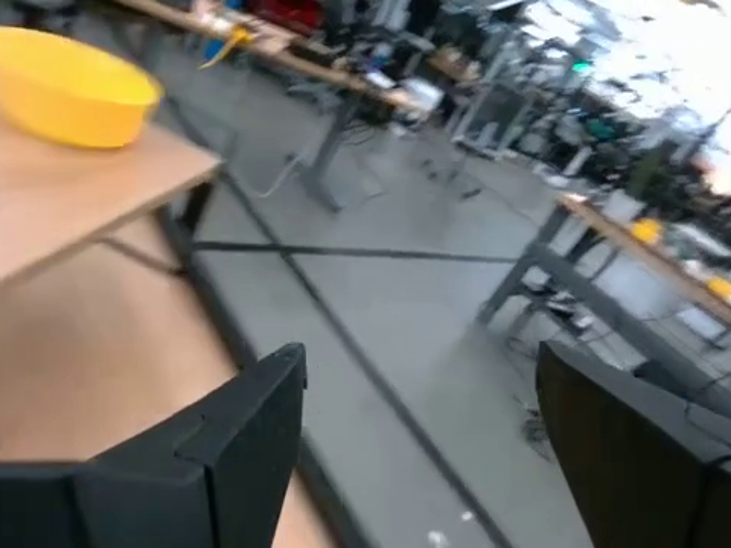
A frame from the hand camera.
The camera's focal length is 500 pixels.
Question: Can you see whether pixel (351, 268) or pixel (436, 216) is farther from the camera?
Answer: pixel (436, 216)

Question: Which is farther away in this picture, pixel (131, 210) or pixel (440, 75)?
Answer: pixel (440, 75)

Question: How far into the scene is pixel (468, 204), counting from the camera? In m, please. Round it. Leave out the unit.
Answer: 4.6

Question: Which one is deeper in the image, pixel (655, 247) or pixel (200, 318)?
Answer: pixel (655, 247)

Question: How far is it from pixel (440, 75) over to pixel (131, 210)? In m, please. Round it. Leave out the unit.
Answer: 5.2

